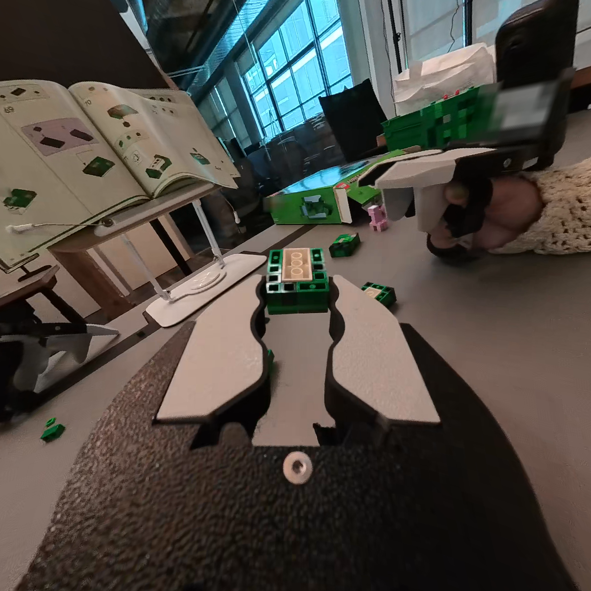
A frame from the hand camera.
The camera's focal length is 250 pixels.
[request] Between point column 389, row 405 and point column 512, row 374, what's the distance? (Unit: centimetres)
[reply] 14.5
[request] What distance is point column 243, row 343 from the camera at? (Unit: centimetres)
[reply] 8.4
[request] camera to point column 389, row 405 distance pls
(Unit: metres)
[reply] 0.065
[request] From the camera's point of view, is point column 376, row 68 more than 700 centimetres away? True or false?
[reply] false
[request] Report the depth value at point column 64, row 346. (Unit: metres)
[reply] 0.373
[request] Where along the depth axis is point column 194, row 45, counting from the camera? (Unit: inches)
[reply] 172.0
